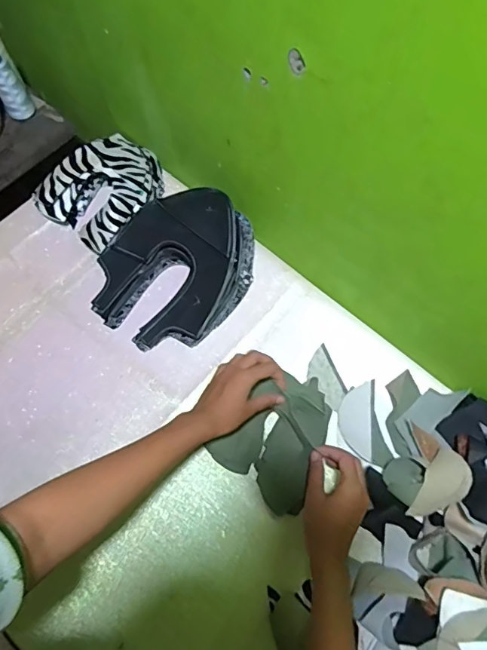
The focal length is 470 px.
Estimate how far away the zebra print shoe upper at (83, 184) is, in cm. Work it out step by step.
Edge pixels: (58, 224), (142, 146)
Real size ≈ 18.1 cm
Size in pixels = sqrt((142 - 58)^2 + (224 - 146)^2) = 115 px
Depth = focal length * real size / size in pixels = 470 * 18.1 / 115 = 74.0 cm
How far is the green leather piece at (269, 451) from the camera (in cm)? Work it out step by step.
Edge pixels: (219, 465), (316, 379)
Real size ≈ 16.9 cm
Size in pixels = sqrt((316 - 219)^2 + (465 - 379)^2) = 130 px
Depth = focal length * real size / size in pixels = 470 * 16.9 / 130 = 61.1 cm
